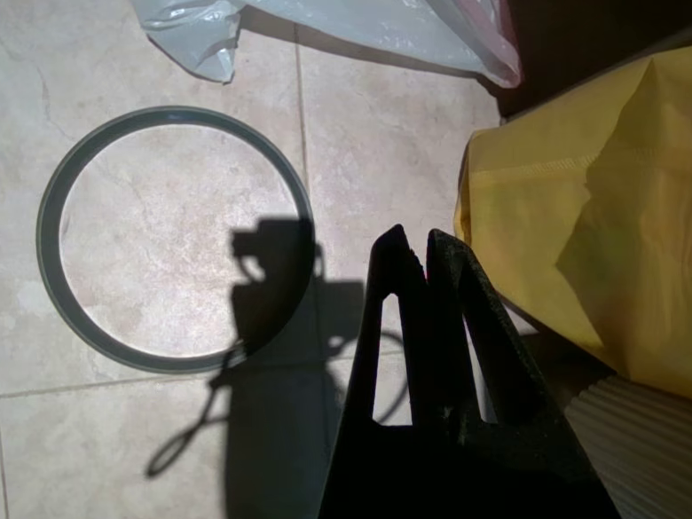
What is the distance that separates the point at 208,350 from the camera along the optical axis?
22.74 inches

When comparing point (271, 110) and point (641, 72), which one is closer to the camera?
point (641, 72)

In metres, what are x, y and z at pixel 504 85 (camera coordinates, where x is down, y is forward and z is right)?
(-0.178, 0.577, 0.162)

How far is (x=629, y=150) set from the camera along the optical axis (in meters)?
0.383

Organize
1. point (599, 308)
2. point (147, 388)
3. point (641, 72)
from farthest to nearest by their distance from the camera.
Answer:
point (147, 388), point (599, 308), point (641, 72)

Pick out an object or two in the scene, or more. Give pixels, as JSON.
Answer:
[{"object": "hoop", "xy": [173, 238]}]

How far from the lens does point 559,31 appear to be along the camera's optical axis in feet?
2.075

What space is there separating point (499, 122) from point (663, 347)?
0.314 metres

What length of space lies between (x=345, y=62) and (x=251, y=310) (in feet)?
0.896

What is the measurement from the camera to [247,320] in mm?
584

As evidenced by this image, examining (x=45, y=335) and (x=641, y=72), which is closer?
(x=641, y=72)

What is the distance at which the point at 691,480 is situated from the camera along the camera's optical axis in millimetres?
382

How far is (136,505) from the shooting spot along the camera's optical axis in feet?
1.867

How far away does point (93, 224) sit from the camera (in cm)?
55.6

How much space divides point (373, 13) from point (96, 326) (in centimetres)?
39.8

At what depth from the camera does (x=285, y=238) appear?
589 mm

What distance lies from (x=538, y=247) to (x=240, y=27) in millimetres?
362

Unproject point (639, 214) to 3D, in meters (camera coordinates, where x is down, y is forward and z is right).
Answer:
(-0.033, 0.400, 0.212)
